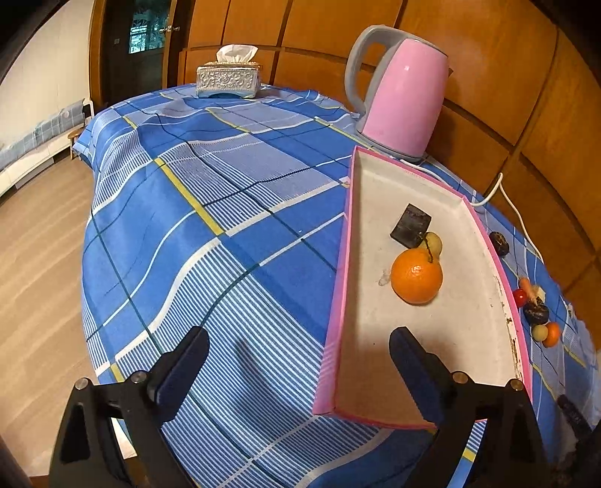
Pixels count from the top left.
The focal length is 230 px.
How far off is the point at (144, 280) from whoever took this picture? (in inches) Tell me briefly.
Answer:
The range from the camera to the point at (144, 280) is 7 inches.
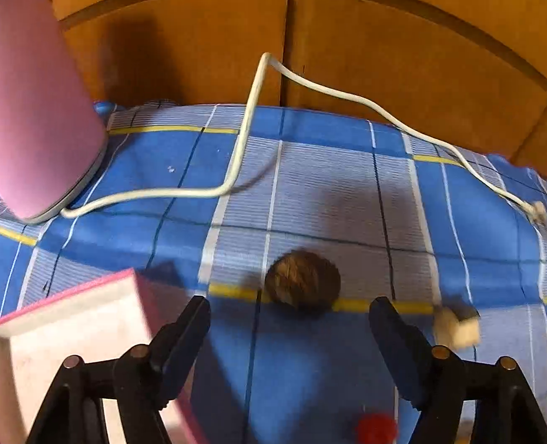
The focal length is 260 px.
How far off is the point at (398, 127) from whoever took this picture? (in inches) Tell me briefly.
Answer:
The range from the camera to the point at (398, 127) is 10 inches.
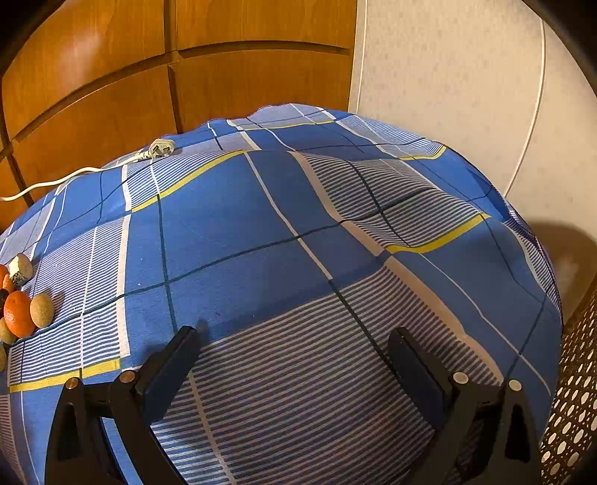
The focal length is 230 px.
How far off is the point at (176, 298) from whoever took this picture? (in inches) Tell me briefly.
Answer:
The range from the camera to the point at (176, 298) is 5 inches.
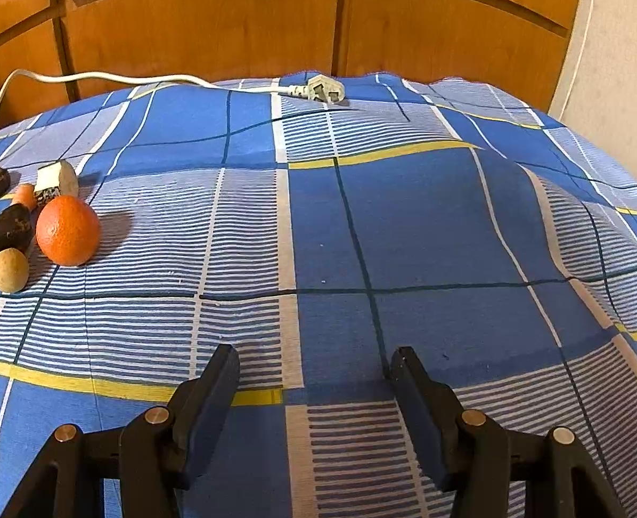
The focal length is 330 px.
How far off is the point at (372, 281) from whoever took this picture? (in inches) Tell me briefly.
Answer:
The range from the camera to the point at (372, 281) is 6 inches.
